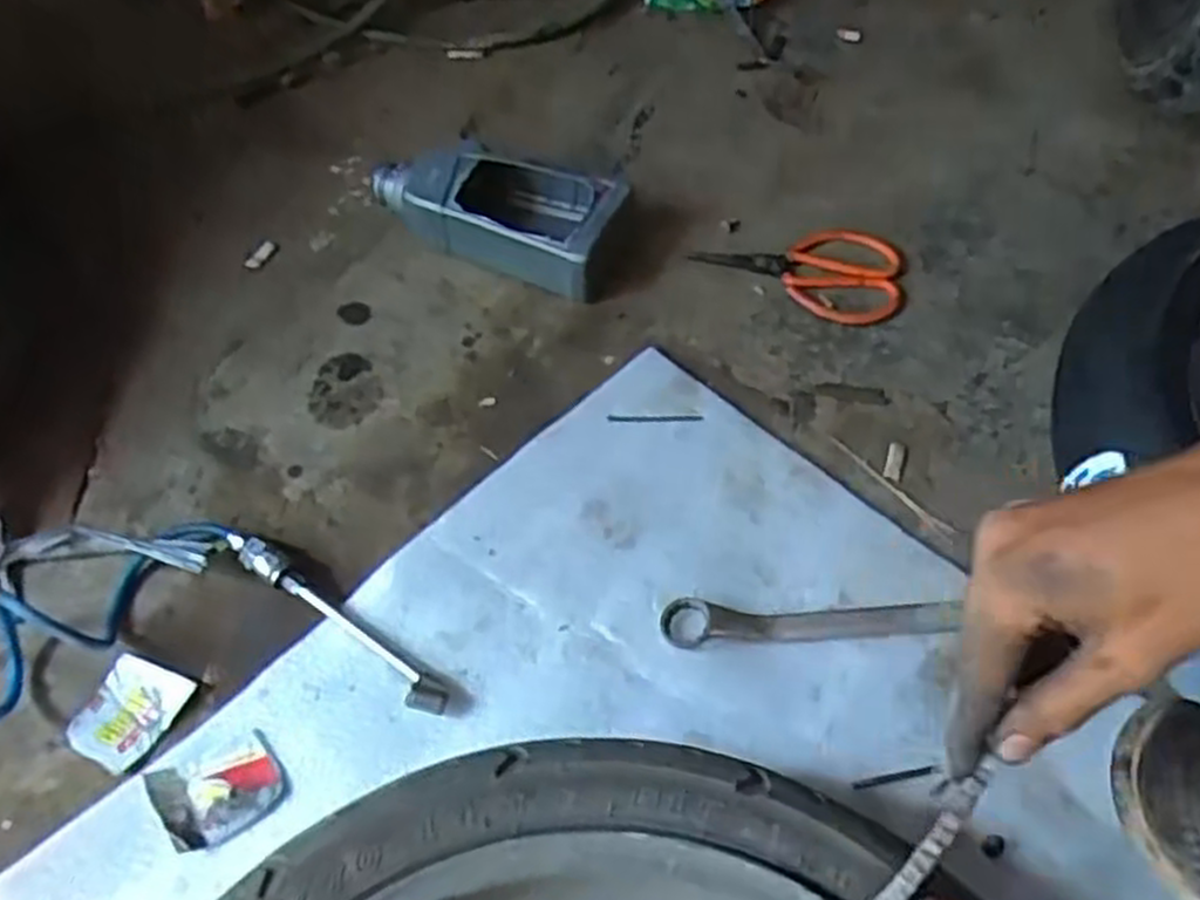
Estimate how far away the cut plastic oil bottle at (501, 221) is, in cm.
79.4
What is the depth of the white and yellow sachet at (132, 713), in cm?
57.9
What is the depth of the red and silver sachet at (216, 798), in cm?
54.8
